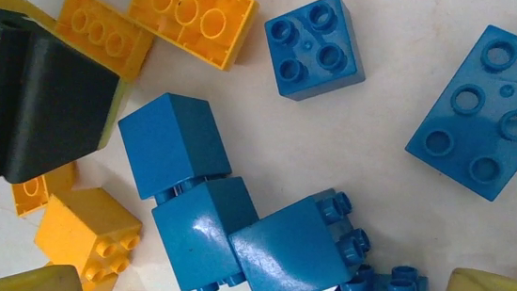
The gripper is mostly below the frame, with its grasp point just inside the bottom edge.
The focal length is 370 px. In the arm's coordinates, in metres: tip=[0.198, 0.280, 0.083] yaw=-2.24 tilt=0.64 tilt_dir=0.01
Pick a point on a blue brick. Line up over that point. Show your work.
Blue brick: at (499, 104)
Going straight down, the gripper lands at: (310, 251)
Offset right in the image ≈ 0.059 m
Offset up in the image ≈ 0.050 m
Image right, in the arm's axes = (cos(yaw), sin(yaw)) = (cos(-2.24), sin(-2.24)) = (-0.620, -0.784)
Image up, in the arm's axes = (-sin(yaw), cos(yaw)) = (0.784, -0.620)
Move = offset right × image right + offset up × image up = 0.059 × (-0.620, -0.784) + 0.050 × (0.784, -0.620) = (0.003, -0.077) m
New position = tip + move = (0.198, 0.280) + (0.003, -0.077) = (0.201, 0.203) m
Distance to move = √(0.003² + (-0.077)²) = 0.077 m
Lined up to begin with (within 0.02 m)? 0.077 ≥ 0.02, so no
